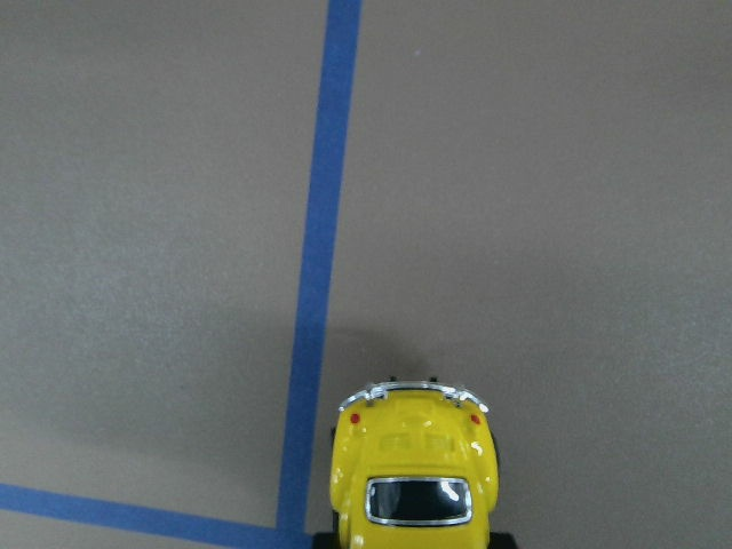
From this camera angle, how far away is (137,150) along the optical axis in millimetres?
172

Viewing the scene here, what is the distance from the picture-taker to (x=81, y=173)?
17.4cm

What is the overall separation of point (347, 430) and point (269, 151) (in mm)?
89

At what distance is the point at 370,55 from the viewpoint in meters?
0.162

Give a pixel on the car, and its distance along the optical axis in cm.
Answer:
(418, 475), 13.1 cm

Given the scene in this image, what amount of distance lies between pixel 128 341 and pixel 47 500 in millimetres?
70

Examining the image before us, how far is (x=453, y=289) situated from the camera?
0.561 ft

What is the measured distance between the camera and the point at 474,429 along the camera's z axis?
5.56 inches

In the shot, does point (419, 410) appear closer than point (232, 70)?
Yes

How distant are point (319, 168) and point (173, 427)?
103mm

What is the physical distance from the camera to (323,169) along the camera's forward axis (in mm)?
168

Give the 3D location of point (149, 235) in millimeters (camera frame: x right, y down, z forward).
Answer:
(-72, -12, 175)

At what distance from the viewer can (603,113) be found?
0.160 metres

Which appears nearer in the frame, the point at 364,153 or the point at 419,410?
the point at 419,410

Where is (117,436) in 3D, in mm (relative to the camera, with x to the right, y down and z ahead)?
(-88, 58, 187)

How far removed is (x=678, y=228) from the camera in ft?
0.536

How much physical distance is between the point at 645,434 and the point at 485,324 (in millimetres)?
64
